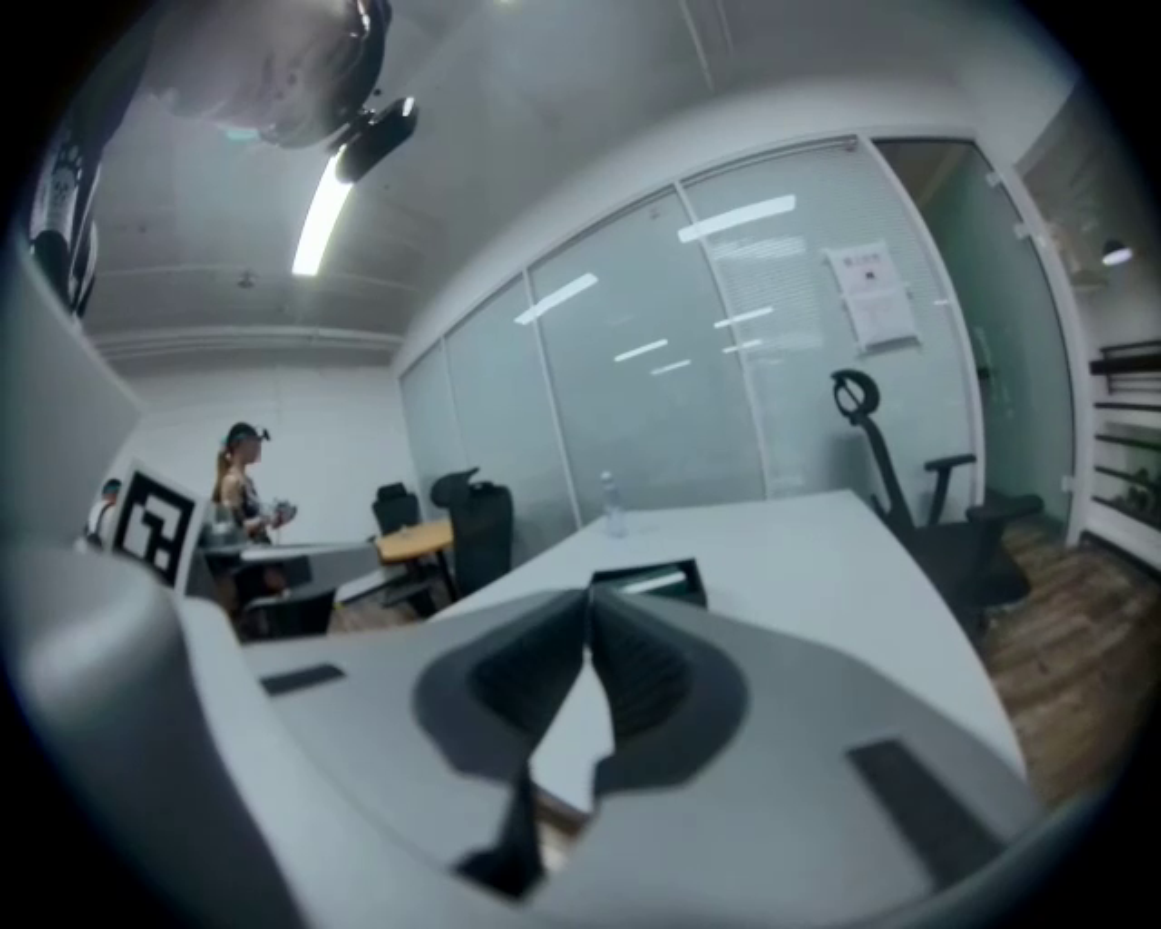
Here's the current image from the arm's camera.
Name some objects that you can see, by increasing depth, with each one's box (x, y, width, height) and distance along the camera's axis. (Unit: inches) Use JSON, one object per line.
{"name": "clear plastic bottle", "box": [600, 472, 28, 65], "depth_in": 35.9}
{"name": "black office chair", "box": [430, 468, 49, 42], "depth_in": 40.2}
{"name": "black office chair", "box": [450, 483, 63, 114], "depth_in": 41.6}
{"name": "wooden table", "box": [376, 519, 81, 82], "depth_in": 59.6}
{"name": "black office chair", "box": [372, 492, 49, 43], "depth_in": 106.5}

